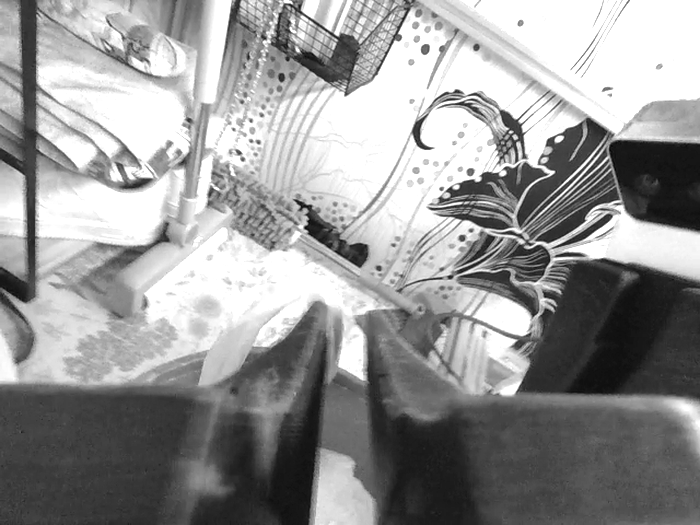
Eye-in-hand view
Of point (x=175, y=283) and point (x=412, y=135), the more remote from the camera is point (x=412, y=135).
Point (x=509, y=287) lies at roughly 823 mm from the camera.
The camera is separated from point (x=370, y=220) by 861 mm.
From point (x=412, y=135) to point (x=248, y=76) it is 331 mm.
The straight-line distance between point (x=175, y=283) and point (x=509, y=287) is 600 mm.
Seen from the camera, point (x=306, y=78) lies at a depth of 758 mm.
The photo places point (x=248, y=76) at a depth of 794 mm.
